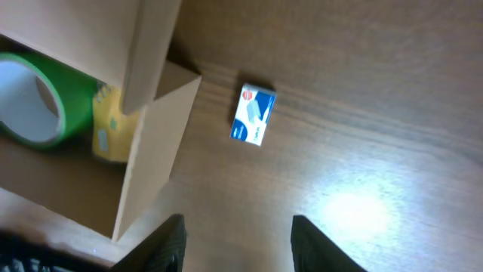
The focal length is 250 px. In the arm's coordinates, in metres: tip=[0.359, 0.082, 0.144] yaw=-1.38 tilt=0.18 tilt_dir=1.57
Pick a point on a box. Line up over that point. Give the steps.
Box: at (257, 97)
Spot straight below the gripper: (267, 114)
Offset right in the picture ≈ -0.009 m
Offset up in the picture ≈ 0.015 m
Picture right, in the arm's axes = (cos(yaw), sin(yaw)) = (cos(-1.38), sin(-1.38)) = (0.190, -0.982)
Picture up, in the arm's axes = (-sin(yaw), cos(yaw)) = (0.982, 0.190)
Move = offset right × picture right + offset up × picture up = -0.009 × (0.190, -0.982) + 0.015 × (0.982, 0.190) = (0.013, 0.012) m
Target = tip + move = (0.359, 0.082) + (0.013, 0.012) = (0.372, 0.094) m
Distance to move = √(0.013² + 0.012²) = 0.018 m
Lined up before moving (within 0.02 m)? 0.018 < 0.02, so yes
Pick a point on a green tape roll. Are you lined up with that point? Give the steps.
Green tape roll: at (41, 123)
Spot straight below the gripper: (267, 114)
Offset right in the picture ≈ -0.244 m
Offset up in the picture ≈ -0.021 m
Picture right, in the arm's axes = (cos(yaw), sin(yaw)) = (cos(-1.38), sin(-1.38)) = (0.190, -0.982)
Picture up, in the arm's axes = (-sin(yaw), cos(yaw)) = (0.982, 0.190)
Move = offset right × picture right + offset up × picture up = -0.244 × (0.190, -0.982) + (-0.021) × (0.982, 0.190) = (-0.067, 0.236) m
Target = tip + move = (0.359, 0.082) + (-0.067, 0.236) = (0.292, 0.318) m
Distance to move = √((-0.067)² + 0.236²) = 0.245 m
Lined up (within 0.02 m)? 0.245 ≥ 0.02, so no
